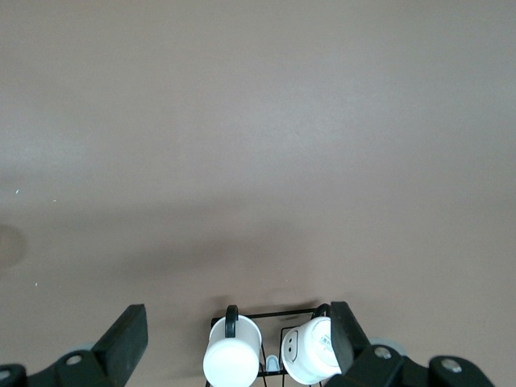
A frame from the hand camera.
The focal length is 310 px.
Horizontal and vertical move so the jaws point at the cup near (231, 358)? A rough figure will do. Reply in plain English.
3 centimetres to the left and 23 centimetres down.
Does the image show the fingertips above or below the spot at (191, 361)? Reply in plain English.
In the image, the fingertips are above the spot at (191, 361).
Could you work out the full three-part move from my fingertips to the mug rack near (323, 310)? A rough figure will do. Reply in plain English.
The move is 13 centimetres to the right, 20 centimetres down and 38 centimetres forward.
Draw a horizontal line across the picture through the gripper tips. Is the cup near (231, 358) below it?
Yes.
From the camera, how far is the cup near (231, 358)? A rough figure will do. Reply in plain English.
I'd estimate 48 centimetres.
